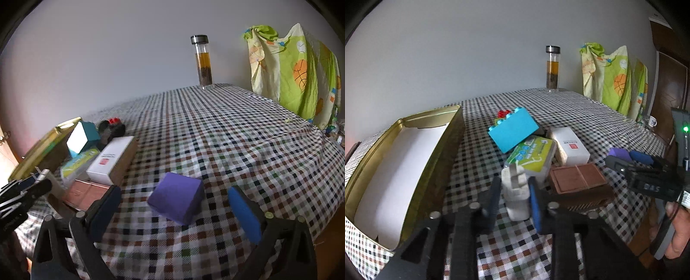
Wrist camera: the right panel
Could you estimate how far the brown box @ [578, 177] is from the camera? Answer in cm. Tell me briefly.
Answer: Relative to the camera, the brown box @ [578, 177] sits at a depth of 14.2cm.
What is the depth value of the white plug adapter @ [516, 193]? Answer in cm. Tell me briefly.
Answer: From the viewpoint of this photo, the white plug adapter @ [516, 193] is 10.5cm away.
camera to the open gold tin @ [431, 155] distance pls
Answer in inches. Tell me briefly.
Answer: The estimated depth of the open gold tin @ [431, 155] from the camera is 5.0in.
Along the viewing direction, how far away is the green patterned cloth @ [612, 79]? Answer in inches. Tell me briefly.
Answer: The camera is separated from the green patterned cloth @ [612, 79] by 21.4in.
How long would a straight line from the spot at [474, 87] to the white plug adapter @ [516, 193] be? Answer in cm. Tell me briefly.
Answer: A string stretched from the spot at [474, 87] to the white plug adapter @ [516, 193] would measure 47.6cm.
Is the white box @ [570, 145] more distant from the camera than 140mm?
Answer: Yes
